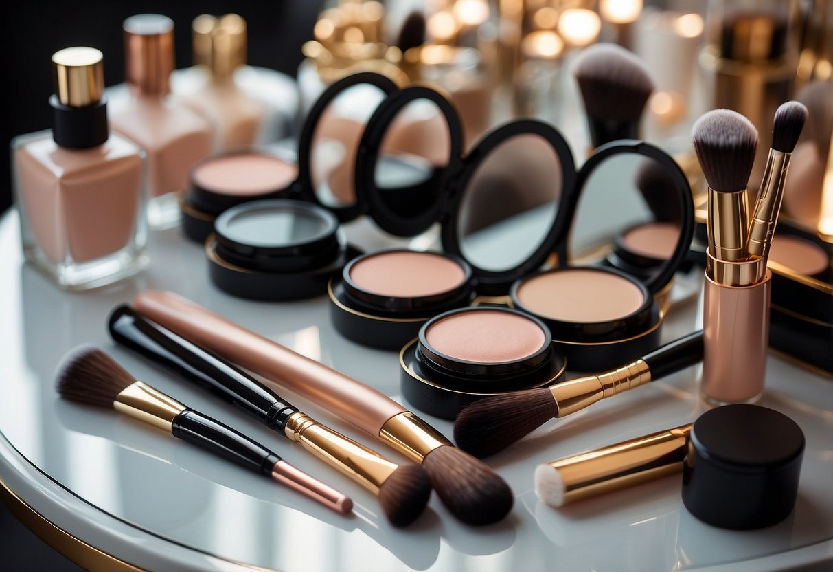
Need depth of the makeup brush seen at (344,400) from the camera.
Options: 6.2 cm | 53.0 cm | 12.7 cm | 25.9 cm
53.0 cm
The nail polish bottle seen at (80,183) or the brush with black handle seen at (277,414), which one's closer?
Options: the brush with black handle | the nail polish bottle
the brush with black handle
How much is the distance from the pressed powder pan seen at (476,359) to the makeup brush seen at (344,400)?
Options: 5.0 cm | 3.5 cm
5.0 cm
